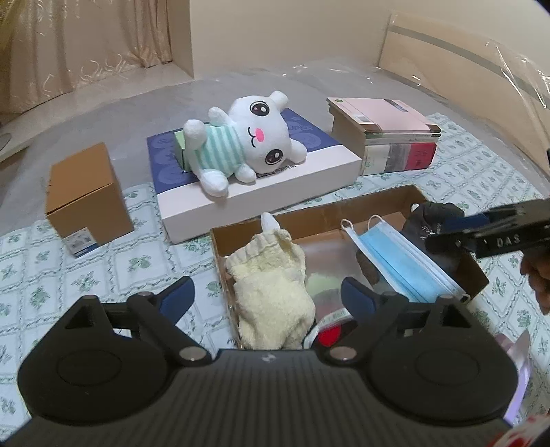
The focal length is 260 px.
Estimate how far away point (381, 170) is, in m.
0.510
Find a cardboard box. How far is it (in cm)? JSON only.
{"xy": [86, 211], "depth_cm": 30.8}
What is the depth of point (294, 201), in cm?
42.4
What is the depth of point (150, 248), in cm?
35.9
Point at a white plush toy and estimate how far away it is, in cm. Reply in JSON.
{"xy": [245, 142], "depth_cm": 34.5}
